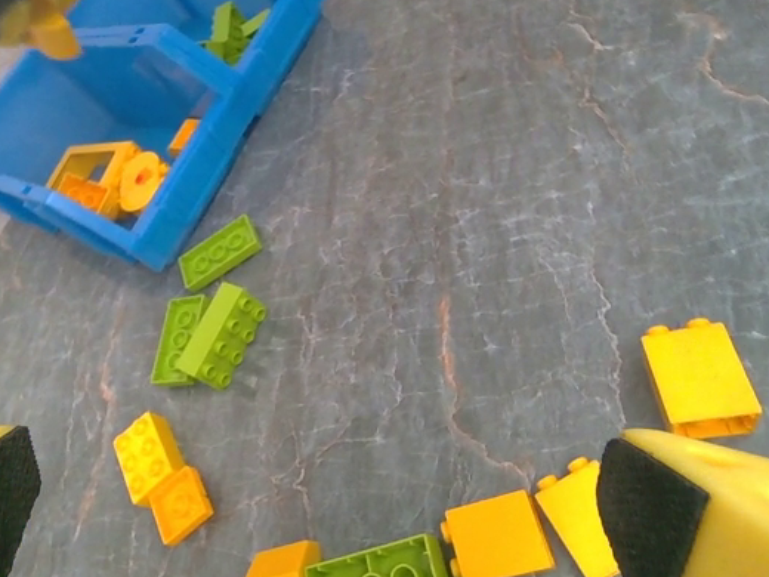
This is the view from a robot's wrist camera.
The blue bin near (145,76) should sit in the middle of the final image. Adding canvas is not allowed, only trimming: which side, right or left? right
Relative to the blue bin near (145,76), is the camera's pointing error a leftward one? no
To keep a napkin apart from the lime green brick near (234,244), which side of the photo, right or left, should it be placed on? right
